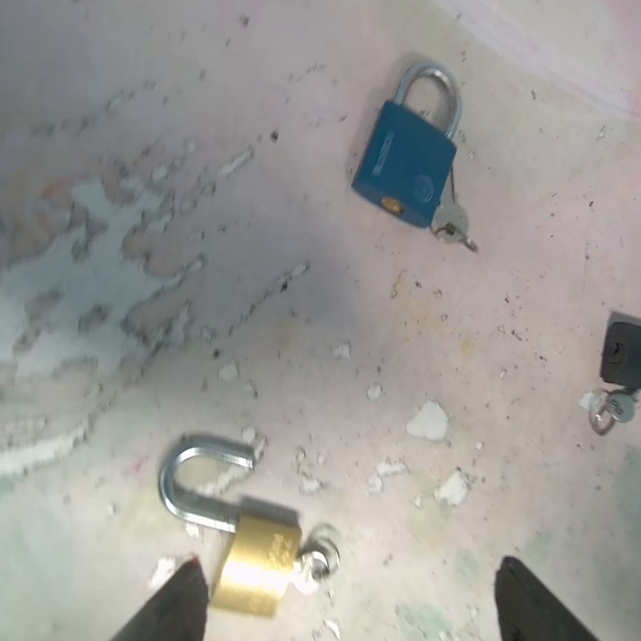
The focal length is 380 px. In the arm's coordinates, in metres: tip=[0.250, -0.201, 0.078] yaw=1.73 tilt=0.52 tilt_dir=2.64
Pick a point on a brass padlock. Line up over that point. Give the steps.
Brass padlock: pixel (261, 559)
Where the gripper would land: (286, 473)
Gap right in the image ≈ -0.011 m
Gap up in the image ≈ -0.030 m
Image right, in the arm's axes = (cos(yaw), sin(yaw)) = (cos(1.73), sin(1.73)) = (-0.159, 0.987)
Image up, in the arm's axes = (-sin(yaw), cos(yaw)) = (-0.987, -0.159)
Move = gap right × image right + gap up × image up = -0.011 × (-0.159, 0.987) + (-0.030) × (-0.987, -0.159) = (0.031, -0.006) m
Goal = tip + move = (0.250, -0.201) + (0.031, -0.006) = (0.281, -0.207) m
Length of the move = √(0.031² + (-0.006)²) = 0.032 m
Lined up before the move (within 0.02 m)? 0.032 ≥ 0.02, so no
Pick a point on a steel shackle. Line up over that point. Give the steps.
Steel shackle: pixel (427, 68)
Where the gripper would land: (286, 473)
Gap right in the image ≈ 0.064 m
Gap up in the image ≈ 0.166 m
Image right, in the arm's axes = (cos(yaw), sin(yaw)) = (cos(1.73), sin(1.73)) = (-0.159, 0.987)
Image up, in the arm's axes = (-sin(yaw), cos(yaw)) = (-0.987, -0.159)
Move = gap right × image right + gap up × image up = 0.064 × (-0.159, 0.987) + 0.166 × (-0.987, -0.159) = (-0.174, 0.037) m
Goal = tip + move = (0.250, -0.201) + (-0.174, 0.037) = (0.076, -0.164) m
Length of the move = √((-0.174)² + 0.037²) = 0.178 m
Lined up before the move (within 0.02 m)? 0.178 ≥ 0.02, so no
